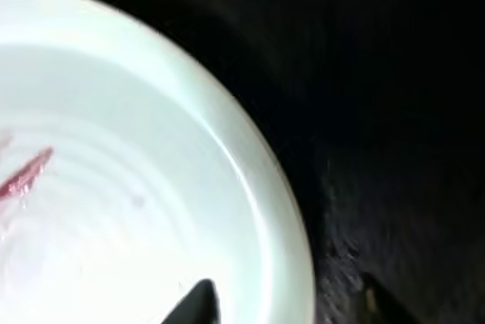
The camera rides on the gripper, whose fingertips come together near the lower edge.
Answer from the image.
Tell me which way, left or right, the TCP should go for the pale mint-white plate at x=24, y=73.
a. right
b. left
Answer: b
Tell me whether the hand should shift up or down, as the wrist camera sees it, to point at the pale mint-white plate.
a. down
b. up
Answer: b
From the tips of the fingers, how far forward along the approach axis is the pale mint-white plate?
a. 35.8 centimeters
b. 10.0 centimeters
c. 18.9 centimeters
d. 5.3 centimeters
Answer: d
